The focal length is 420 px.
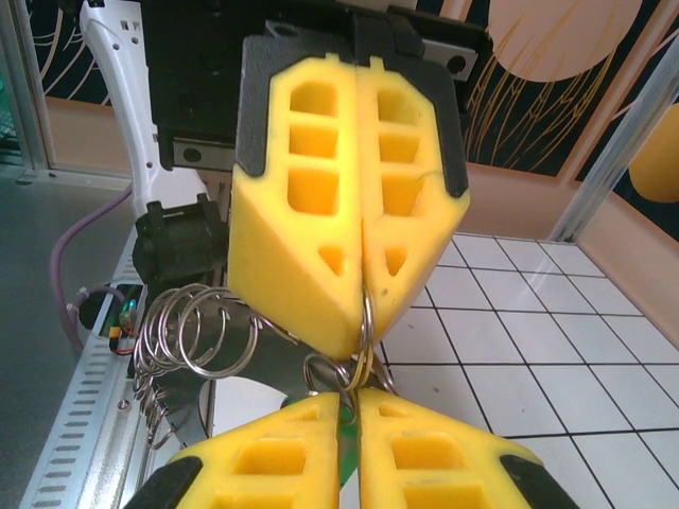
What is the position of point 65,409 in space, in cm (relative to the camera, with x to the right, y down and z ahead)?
(-24.9, 13.7, 37.8)

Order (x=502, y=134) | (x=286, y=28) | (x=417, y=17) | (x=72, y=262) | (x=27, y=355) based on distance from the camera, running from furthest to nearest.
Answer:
(x=502, y=134) > (x=72, y=262) > (x=27, y=355) > (x=417, y=17) > (x=286, y=28)

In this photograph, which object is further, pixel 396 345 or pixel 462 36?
pixel 396 345

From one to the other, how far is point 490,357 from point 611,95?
21.76 inches

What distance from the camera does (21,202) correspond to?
588mm

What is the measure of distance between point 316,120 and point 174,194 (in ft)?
1.153

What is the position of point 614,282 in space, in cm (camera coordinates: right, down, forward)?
(52.2, 4.5, 78.6)

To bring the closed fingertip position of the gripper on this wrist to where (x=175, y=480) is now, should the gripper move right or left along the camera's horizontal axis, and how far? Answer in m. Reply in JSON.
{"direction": "left", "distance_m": 0.025}

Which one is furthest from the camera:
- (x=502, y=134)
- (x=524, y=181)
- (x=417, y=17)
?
(x=524, y=181)

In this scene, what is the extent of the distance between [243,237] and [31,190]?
27.17 inches

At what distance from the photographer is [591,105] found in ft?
2.482

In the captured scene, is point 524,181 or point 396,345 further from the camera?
point 524,181

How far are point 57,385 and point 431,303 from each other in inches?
18.15

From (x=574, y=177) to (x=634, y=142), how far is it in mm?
116

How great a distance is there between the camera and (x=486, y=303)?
642 mm

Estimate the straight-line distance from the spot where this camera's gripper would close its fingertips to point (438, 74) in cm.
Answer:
8.4

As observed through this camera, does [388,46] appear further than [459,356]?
No

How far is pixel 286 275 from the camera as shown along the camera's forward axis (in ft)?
0.264

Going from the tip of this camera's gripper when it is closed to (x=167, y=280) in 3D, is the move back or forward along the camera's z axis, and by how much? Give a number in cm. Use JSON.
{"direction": "forward", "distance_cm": 29.8}

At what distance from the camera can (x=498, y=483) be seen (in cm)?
5.7

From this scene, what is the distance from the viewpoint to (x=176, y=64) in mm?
112

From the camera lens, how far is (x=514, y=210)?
2.864 ft

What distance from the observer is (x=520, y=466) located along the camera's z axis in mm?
60

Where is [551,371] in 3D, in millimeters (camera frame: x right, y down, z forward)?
(283, 151, 556)

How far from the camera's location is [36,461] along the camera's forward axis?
34.1 centimetres

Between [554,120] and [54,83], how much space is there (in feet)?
2.714

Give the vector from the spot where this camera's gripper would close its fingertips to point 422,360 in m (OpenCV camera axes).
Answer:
(0.102, 0.092, 0.430)
